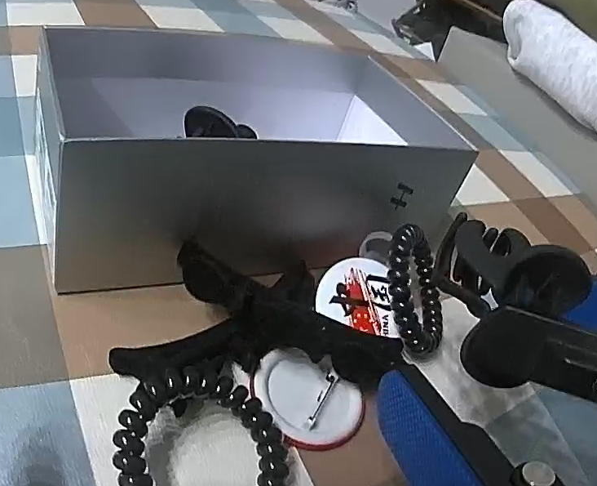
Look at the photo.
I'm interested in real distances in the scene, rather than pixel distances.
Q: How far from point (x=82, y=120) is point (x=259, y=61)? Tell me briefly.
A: distance from point (x=259, y=61) to point (x=82, y=120) is roughly 3.8 inches
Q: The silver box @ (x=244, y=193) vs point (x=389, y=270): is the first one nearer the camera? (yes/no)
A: Yes.
